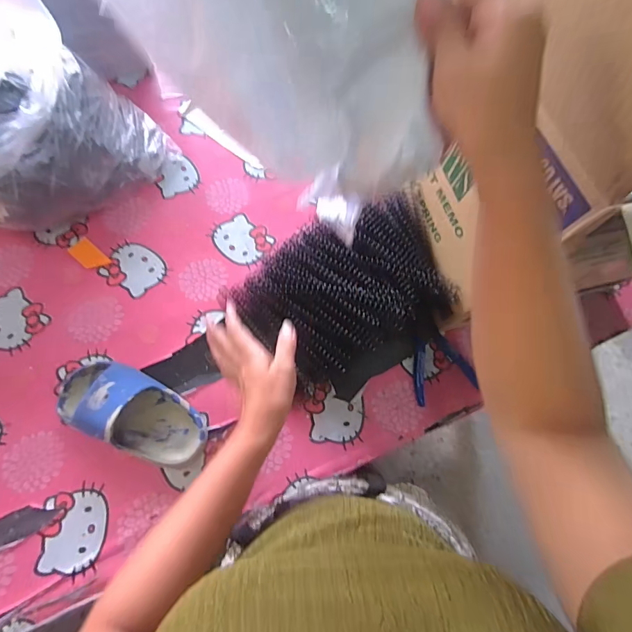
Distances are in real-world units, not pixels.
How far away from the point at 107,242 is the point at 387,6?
1.543 feet

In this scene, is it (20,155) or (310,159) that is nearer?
(310,159)

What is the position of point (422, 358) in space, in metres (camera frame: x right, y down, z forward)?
(0.136, 0.051, 0.524)

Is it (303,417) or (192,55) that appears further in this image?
(303,417)

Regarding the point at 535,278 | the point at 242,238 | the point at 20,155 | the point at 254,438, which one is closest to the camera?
the point at 535,278

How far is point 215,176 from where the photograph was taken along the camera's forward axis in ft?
1.953

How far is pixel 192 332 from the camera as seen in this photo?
1.694ft

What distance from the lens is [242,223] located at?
0.575 m

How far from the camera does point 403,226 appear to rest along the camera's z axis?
0.495m

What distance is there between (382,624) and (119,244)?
522 mm

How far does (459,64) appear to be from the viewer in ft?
0.688

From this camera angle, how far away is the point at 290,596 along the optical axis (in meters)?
0.226

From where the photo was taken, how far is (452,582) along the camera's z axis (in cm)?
23.5

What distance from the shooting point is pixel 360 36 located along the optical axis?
0.752 feet

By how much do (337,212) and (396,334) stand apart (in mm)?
286

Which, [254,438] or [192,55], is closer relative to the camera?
[192,55]

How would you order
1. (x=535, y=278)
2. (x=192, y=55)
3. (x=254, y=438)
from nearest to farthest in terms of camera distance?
(x=192, y=55), (x=535, y=278), (x=254, y=438)

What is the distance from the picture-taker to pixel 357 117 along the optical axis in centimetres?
25.4

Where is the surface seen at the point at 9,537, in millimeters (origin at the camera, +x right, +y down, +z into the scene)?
(-331, 236, 425)

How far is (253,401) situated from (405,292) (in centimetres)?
21.1

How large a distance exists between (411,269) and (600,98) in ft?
0.814

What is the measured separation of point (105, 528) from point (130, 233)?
0.372 m

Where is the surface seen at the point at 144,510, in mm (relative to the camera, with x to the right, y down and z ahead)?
(-194, 215, 449)
